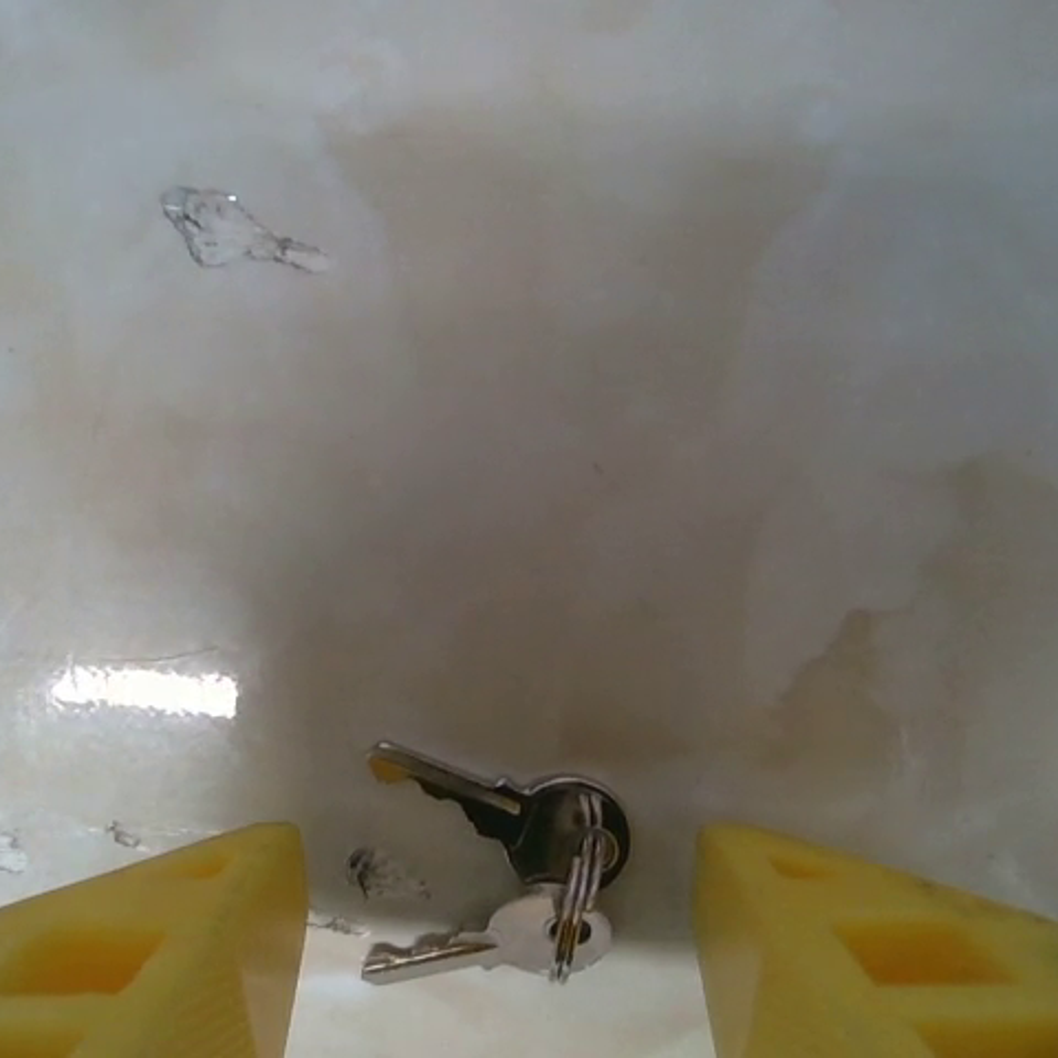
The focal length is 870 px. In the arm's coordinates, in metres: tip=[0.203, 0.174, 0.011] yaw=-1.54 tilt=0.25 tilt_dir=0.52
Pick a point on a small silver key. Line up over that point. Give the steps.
Small silver key: pixel (521, 935)
Where the gripper would land: (503, 847)
Error right in the picture ≈ 0.003 m
Error up in the picture ≈ -0.011 m
Picture right, in the arm's axes = (cos(yaw), sin(yaw)) = (cos(-1.54), sin(-1.54)) = (0.031, -1.000)
Picture up, in the arm's axes = (-sin(yaw), cos(yaw)) = (1.000, 0.031)
Move = error right * picture right + error up * picture up = 0.003 * (0.031, -1.000) + (-0.011) * (1.000, 0.031) = (-0.011, -0.003) m
New position = tip + move = (0.203, 0.174) + (-0.011, -0.003) = (0.192, 0.171) m
Length of the move = sqrt((-0.011)^2 + (-0.003)^2) = 0.011 m
Lined up to begin with (within 0.02 m)? 0.011 < 0.02, so yes
